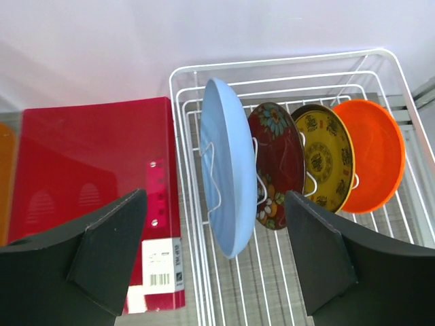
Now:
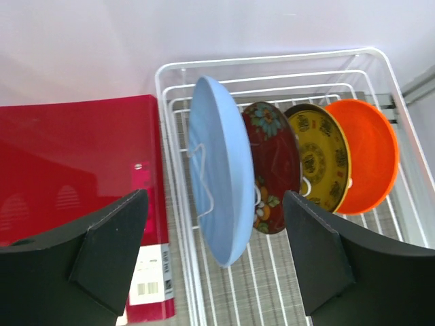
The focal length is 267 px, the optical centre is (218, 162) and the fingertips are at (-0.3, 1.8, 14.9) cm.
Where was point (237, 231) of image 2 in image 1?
[238, 228]
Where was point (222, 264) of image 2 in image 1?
[229, 259]
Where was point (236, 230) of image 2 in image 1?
[237, 228]
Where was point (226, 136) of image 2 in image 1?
[229, 137]
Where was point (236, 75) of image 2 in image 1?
[248, 77]
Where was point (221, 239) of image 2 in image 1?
[228, 235]
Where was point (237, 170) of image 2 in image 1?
[238, 170]
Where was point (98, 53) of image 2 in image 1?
[119, 57]
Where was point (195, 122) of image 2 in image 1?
[206, 123]
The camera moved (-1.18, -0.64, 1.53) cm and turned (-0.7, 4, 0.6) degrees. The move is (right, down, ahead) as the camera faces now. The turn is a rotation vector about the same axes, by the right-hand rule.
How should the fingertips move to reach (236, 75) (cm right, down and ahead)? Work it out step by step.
Match in image 1: (248, 77)
Lens distortion: small
With the camera's turn undone = (248, 77) rotated by (0.7, -4, -0.6) degrees = (228, 74)
Shift in x = 228 - 236 = -8 px, too small to triangulate
Estimated depth ≈ 37.2 cm
Right of the camera ≈ 2.6 cm
Down from the camera ≈ -12.3 cm
From the fingertips = (right, down, depth) - fingertips = (2.6, -12.3, 37.2) - (-0.3, 1.8, 14.9) = (2.9, -14.1, 22.3) cm
If I closed now, would that point be between the fingertips? no
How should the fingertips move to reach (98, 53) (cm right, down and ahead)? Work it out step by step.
Match in image 1: (119, 57)
Lens distortion: small
With the camera's turn undone = (119, 57) rotated by (0.7, -4, -0.6) degrees = (95, 51)
Shift in x = 95 - 98 = -3 px, too small to triangulate
Estimated depth ≈ 30.0 cm
Right of the camera ≈ -13.6 cm
Down from the camera ≈ -12.4 cm
From the fingertips = (right, down, depth) - fingertips = (-13.6, -12.4, 30.0) - (-0.3, 1.8, 14.9) = (-13.3, -14.2, 15.1) cm
If I closed now, would that point be between the fingertips? no
